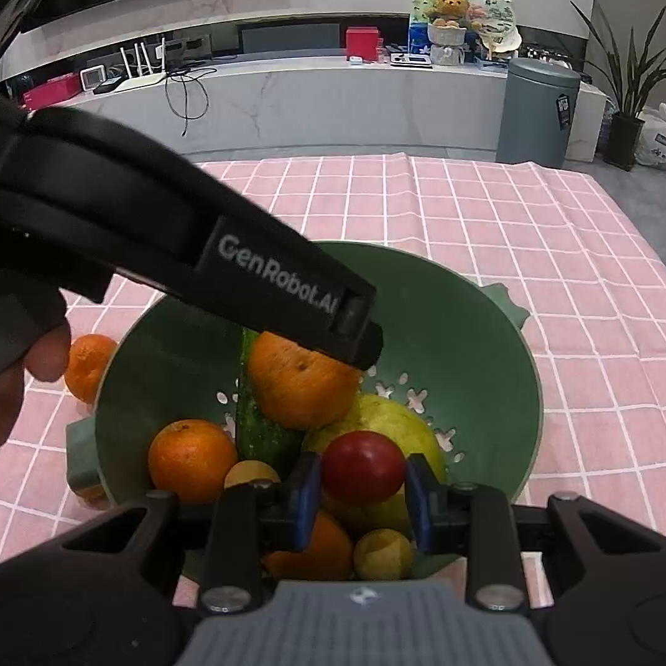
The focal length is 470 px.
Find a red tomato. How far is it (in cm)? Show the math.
Location: (362, 463)
Opposite edges: (363, 430), (363, 505)
Span in the image = 505 − 430 = 75 px
Real span ≈ 2.3 cm
Distance = focal length × real span / span in the image = 470 × 2.3 / 75 = 14.4 cm
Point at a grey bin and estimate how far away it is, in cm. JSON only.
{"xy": [542, 93], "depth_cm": 121.4}
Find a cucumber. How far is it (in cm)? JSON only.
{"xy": [265, 441], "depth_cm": 20.4}
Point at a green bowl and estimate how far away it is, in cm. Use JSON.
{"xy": [456, 354], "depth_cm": 24.9}
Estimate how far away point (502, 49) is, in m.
1.424
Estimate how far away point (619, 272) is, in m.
0.387
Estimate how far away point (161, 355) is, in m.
0.226
